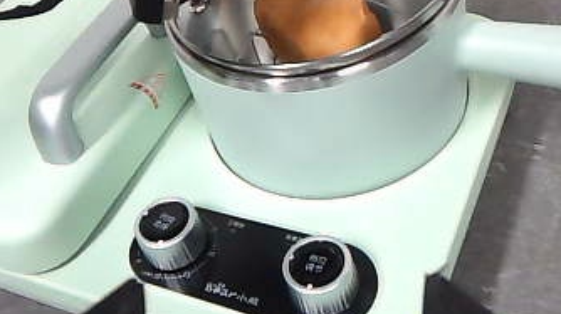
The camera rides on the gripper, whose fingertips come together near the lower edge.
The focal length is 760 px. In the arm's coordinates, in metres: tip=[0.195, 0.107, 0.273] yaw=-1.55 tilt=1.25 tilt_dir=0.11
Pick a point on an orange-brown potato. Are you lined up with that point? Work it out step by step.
Orange-brown potato: pixel (318, 12)
Spot straight below the gripper: below the image
Offset right in the image ≈ -0.007 m
Offset up in the image ≈ 0.248 m
Image right, in the arm's axes = (cos(yaw), sin(yaw)) = (cos(-1.55), sin(-1.55)) = (0.021, -1.000)
Image up, in the arm's axes = (-sin(yaw), cos(yaw)) = (1.000, 0.021)
Move = offset right · image right + offset up · image up = -0.007 · (0.021, -1.000) + 0.248 · (1.000, 0.021) = (0.248, 0.012) m
Goal = tip + move = (0.195, 0.107) + (0.248, 0.012) = (0.443, 0.119) m
Length of the move = √(0.248² + 0.012²) = 0.248 m
Lined up (within 0.02 m)? 0.248 ≥ 0.02, so no
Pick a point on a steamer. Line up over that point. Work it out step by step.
Steamer: pixel (335, 125)
Spot straight below the gripper: below the image
Offset right in the image ≈ -0.008 m
Offset up in the image ≈ 0.197 m
Image right, in the arm's axes = (cos(yaw), sin(yaw)) = (cos(-1.55), sin(-1.55)) = (0.021, -1.000)
Image up, in the arm's axes = (-sin(yaw), cos(yaw)) = (1.000, 0.021)
Move = offset right · image right + offset up · image up = -0.008 · (0.021, -1.000) + 0.197 · (1.000, 0.021) = (0.197, 0.012) m
Goal = tip + move = (0.195, 0.107) + (0.197, 0.012) = (0.392, 0.119) m
Length of the move = √(0.197² + 0.012²) = 0.197 m
Already lined up (within 0.02 m)? 0.197 ≥ 0.02, so no
